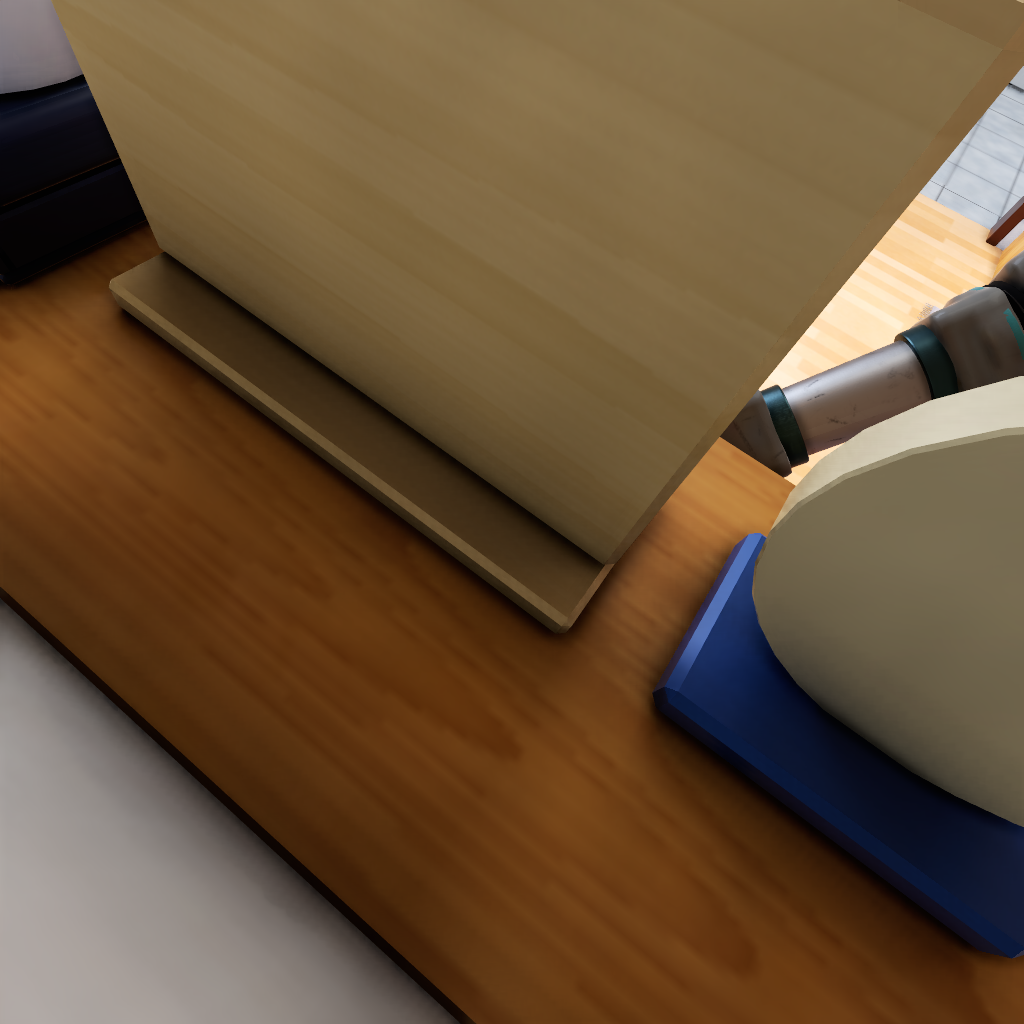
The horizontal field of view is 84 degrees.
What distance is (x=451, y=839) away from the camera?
188mm

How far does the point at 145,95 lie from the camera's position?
190mm

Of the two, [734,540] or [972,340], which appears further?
[972,340]

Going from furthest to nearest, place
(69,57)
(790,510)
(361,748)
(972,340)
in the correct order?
(972,340), (69,57), (361,748), (790,510)

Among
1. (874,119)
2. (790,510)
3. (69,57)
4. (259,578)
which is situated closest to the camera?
(874,119)

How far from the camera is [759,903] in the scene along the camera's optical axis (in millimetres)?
193

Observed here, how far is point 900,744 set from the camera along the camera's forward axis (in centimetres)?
19.6

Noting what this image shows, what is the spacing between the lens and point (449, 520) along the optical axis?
0.740 feet

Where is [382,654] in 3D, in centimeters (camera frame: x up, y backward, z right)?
(-5.4, -21.2, -4.9)

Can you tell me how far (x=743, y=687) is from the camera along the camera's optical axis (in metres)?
0.21

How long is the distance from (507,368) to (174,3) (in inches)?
5.21

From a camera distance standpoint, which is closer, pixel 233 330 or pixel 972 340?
pixel 233 330

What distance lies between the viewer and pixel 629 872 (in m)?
0.19

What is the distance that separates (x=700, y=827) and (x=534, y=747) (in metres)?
0.07

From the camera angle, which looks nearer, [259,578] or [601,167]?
[601,167]

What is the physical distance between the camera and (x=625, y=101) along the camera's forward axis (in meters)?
0.10

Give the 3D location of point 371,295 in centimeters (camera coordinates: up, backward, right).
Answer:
(7.4, -19.2, -4.8)

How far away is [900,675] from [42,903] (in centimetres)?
20.4

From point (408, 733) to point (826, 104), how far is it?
201 millimetres

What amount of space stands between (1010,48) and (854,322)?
254.8cm

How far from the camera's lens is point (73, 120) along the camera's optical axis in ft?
0.81

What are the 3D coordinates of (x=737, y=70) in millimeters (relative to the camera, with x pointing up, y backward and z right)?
(71, -91, 36)

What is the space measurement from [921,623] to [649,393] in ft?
0.32
